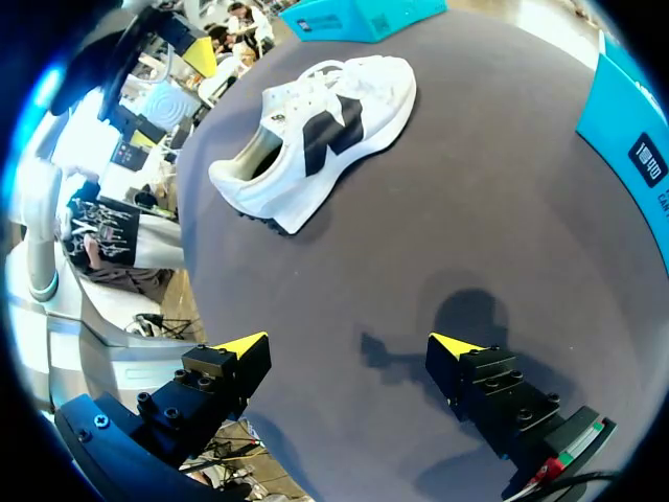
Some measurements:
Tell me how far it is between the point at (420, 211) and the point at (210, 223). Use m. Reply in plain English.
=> Approximately 0.389 meters.
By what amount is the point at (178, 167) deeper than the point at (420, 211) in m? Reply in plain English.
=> Estimated 0.400 meters.
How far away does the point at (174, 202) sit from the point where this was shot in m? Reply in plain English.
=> It's 2.447 meters away.
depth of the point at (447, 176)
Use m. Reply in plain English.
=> The camera is 0.202 meters from the point at (447, 176).
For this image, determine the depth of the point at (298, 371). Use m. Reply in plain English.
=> It's about 0.235 meters away.
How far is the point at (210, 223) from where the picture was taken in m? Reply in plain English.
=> The camera is 0.376 meters from the point at (210, 223).
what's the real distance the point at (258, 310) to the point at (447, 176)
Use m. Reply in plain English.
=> Estimated: 0.286 meters.
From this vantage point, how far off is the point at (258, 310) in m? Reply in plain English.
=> I'd estimate 0.277 meters.
